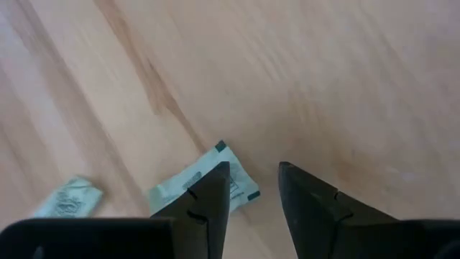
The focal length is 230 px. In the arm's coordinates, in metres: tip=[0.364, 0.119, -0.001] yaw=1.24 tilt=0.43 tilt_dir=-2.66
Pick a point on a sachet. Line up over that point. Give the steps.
Sachet: pixel (185, 180)
Spot straight below the gripper: (255, 169)
Gap right in the image: about -0.037 m
Gap up in the image: about -0.007 m
Image right, in the arm's axes = (cos(yaw), sin(yaw)) = (cos(1.24), sin(1.24)) = (0.325, 0.946)
Image up, in the arm's axes = (-sin(yaw), cos(yaw)) = (-0.946, 0.325)
Move = gap right * image right + gap up * image up = -0.037 * (0.325, 0.946) + (-0.007) * (-0.946, 0.325) = (-0.005, -0.037) m
Target = tip + move = (0.364, 0.119) + (-0.005, -0.037) = (0.359, 0.082) m
Distance to move = sqrt((-0.005)^2 + (-0.037)^2) = 0.037 m
Lined up already (within 0.02 m)? 0.037 >= 0.02, so no
